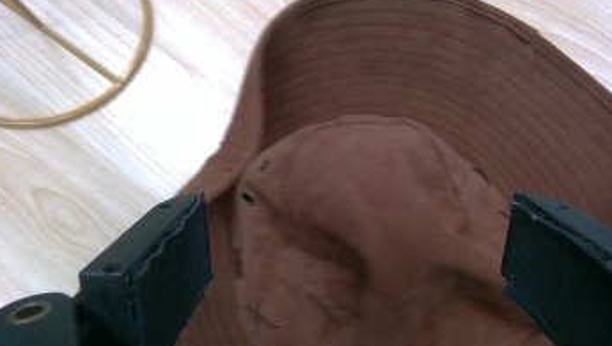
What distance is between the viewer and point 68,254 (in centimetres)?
25.8

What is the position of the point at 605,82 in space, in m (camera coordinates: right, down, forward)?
(0.240, -0.072, 0.298)

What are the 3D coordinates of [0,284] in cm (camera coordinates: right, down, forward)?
(-19.6, 7.2, 25.2)

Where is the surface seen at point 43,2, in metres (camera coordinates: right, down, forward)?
(-0.205, -0.133, 0.314)

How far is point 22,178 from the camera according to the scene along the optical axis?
10.75 inches

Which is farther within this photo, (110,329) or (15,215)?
(15,215)

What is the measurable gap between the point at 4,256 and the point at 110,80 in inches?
5.47

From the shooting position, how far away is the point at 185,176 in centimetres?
27.5

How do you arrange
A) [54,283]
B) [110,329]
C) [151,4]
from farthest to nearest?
[151,4]
[54,283]
[110,329]

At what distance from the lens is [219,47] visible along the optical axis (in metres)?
0.30

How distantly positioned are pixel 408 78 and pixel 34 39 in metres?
0.28

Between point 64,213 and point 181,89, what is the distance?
0.12 m

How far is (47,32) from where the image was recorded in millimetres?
306

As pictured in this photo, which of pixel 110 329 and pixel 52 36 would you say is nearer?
pixel 110 329

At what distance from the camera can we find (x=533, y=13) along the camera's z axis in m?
0.32

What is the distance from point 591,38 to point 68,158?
416 mm

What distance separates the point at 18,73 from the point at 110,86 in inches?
2.71

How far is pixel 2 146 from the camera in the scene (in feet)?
0.92

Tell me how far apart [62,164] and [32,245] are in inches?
2.28

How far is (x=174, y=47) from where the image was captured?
30.5 centimetres

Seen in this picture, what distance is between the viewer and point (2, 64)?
29.8cm

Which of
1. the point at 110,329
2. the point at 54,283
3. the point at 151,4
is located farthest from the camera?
the point at 151,4
